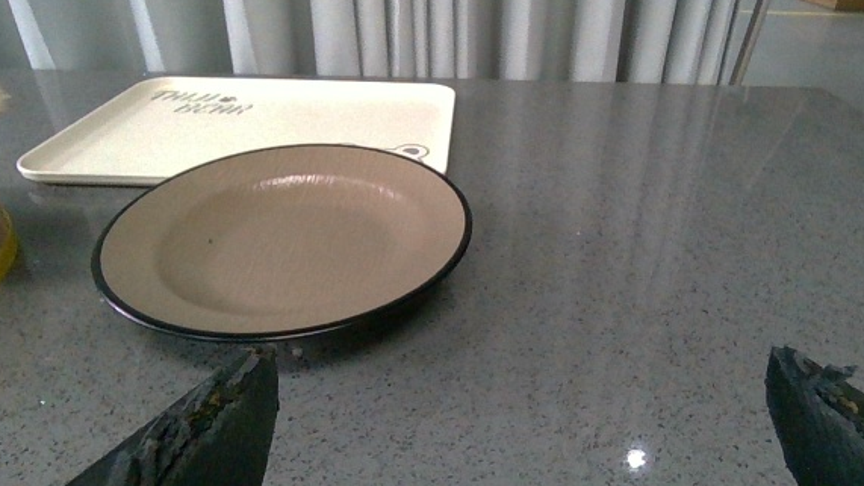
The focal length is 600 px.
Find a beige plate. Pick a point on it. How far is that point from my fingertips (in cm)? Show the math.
Where the fingertips would meet: pixel (507, 363), depth ~ 10.0 cm
Beige plate: pixel (286, 243), depth ~ 41.5 cm
Ahead = object depth - fingertip depth = 41.5 - 10.0 = 31.5 cm
Right of the fingertips ~ -12.7 cm
Down from the fingertips ~ -1.3 cm
Distance = sqrt(ahead**2 + right**2 + down**2) = sqrt(31.5**2 + (-12.7)**2 + (-1.3)**2) = 34.0 cm
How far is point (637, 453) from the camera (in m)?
0.288
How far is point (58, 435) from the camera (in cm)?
29.1
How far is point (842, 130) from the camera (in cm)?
67.2
